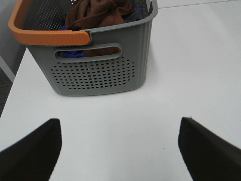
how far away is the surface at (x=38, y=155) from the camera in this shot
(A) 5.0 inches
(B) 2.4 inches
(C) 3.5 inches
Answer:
(C) 3.5 inches
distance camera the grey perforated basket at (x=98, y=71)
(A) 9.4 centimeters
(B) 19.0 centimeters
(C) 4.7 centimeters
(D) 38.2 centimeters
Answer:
(D) 38.2 centimeters
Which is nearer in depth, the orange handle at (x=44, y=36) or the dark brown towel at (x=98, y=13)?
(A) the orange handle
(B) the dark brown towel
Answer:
(A) the orange handle
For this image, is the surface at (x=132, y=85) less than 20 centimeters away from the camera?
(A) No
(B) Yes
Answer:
(A) No
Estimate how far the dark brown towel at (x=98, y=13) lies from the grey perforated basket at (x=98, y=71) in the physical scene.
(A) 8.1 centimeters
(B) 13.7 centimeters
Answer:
(B) 13.7 centimeters
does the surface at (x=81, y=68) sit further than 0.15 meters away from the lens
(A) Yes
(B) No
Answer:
(A) Yes
